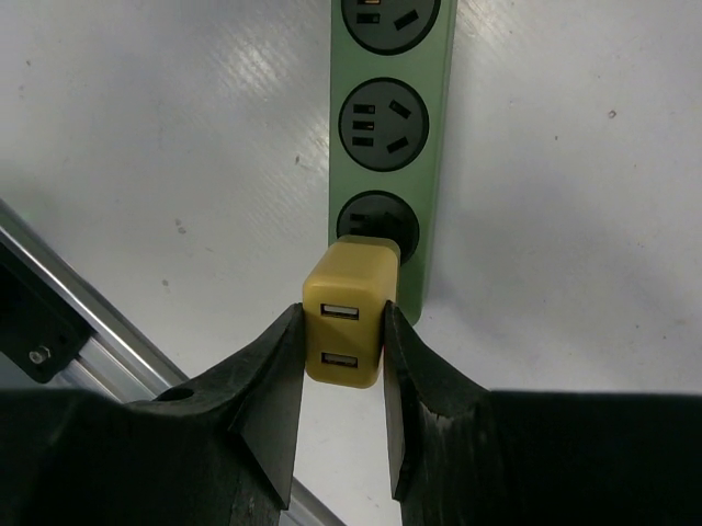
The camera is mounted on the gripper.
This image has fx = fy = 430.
**Question:** Is the long green power strip seen at (391, 64) at less than 10 cm from the camera? Reply YES or NO.
**Answer:** NO

**Question:** What is the depth value of the boxy yellow USB plug seen at (346, 318)?
**Answer:** 13.3 cm

**Question:** Distance of point (384, 44) from the lens?
**Answer:** 15.9 cm

**Question:** Under 50 cm from the camera, point (131, 20)? Reply YES or NO.
**Answer:** YES

**Question:** the depth at point (159, 296)?
**Answer:** 26.8 cm

**Question:** Distance to point (185, 18) exceeds distance to point (585, 53) by how much?
**Answer:** 3.2 cm

**Question:** how far apart the long green power strip seen at (391, 64) and the boxy yellow USB plug seen at (346, 318)
**Answer:** 9.8 cm

**Question:** What depth does the camera see point (386, 469) at?
**Answer:** 27.5 cm

